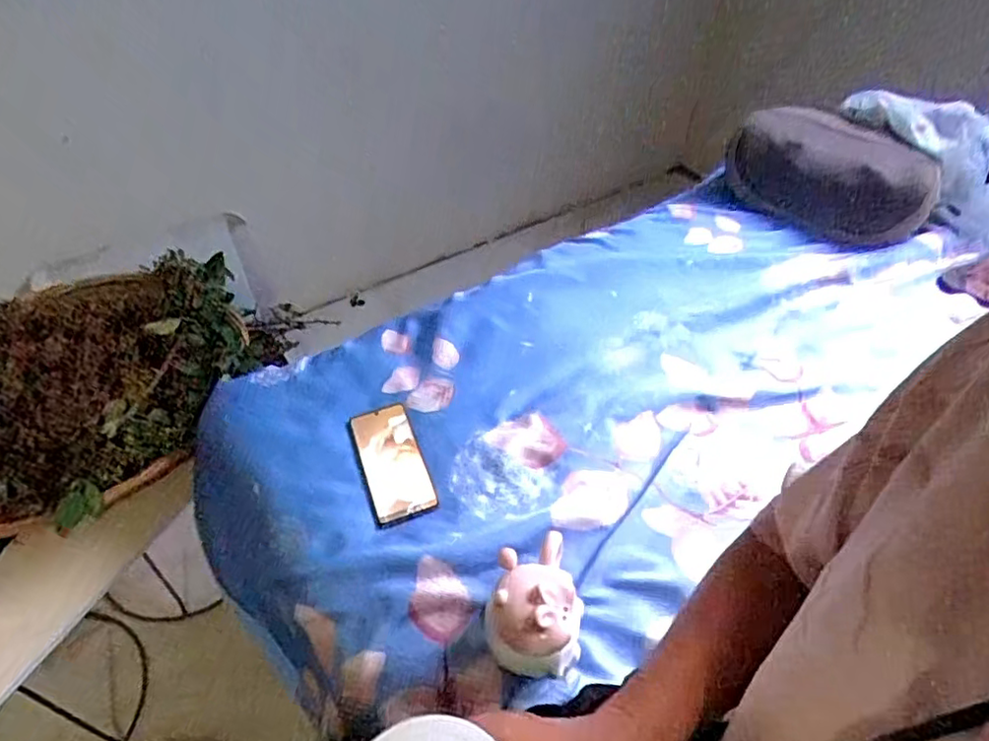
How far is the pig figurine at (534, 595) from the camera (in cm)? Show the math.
Edge pixels: (550, 530), (550, 677)
Actual size across the line of sight ~ 14.7 cm
Apparent size = 677 - 530 = 147 px
Focal length ~ 620 px
Depth = focal length * actual size / apparent size = 620 * 14.7 / 147 = 62.0 cm
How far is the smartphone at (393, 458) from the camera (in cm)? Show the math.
Edge pixels: (373, 410), (409, 518)
Actual size across the line of sight ~ 14.0 cm
Apparent size = sqrt((409 - 373)**2 + (518 - 410)**2) = 114 px
Depth = focal length * actual size / apparent size = 620 * 14.0 / 114 = 76.1 cm
